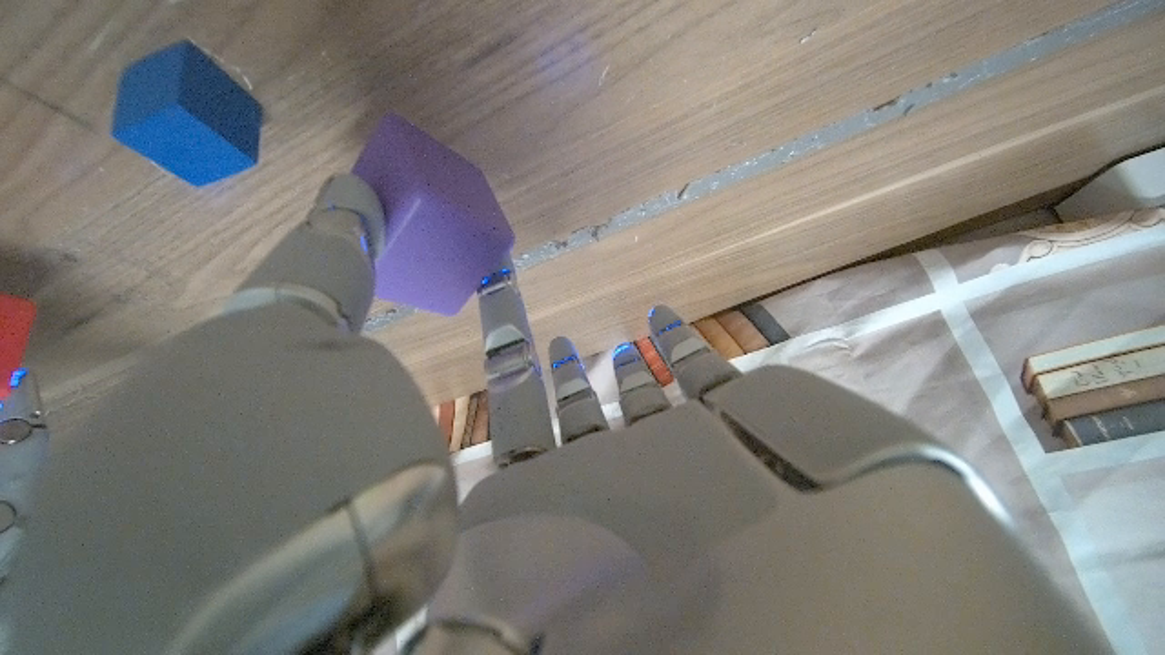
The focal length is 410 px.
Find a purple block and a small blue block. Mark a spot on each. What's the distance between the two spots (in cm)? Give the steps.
Purple block: at (450, 235), depth ≈ 13.3 cm
Small blue block: at (188, 117), depth ≈ 12.1 cm
Gap in the image plane ≈ 7.9 cm
Depth gap = 13.3 − 12.1 = 1.2 cm
Total distance = √(gap in the image plane² + depth gap²) = √(7.9² + 1.2²) = 8.0 cm
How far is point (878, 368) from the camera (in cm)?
39.9
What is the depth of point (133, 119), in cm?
12.0
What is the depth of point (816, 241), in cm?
36.0
